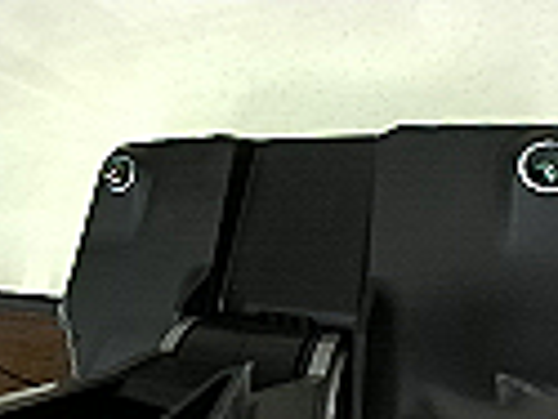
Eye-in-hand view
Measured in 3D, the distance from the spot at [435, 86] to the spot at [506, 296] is 0.484 m.
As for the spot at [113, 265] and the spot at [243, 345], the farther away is the spot at [113, 265].
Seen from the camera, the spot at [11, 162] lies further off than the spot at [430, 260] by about 0.735 m.
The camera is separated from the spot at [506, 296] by 0.368 m.
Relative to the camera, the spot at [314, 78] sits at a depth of 0.829 m.
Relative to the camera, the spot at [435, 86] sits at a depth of 0.730 m.
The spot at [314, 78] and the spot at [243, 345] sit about 0.618 m from each other.
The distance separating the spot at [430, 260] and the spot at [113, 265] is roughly 0.408 m.
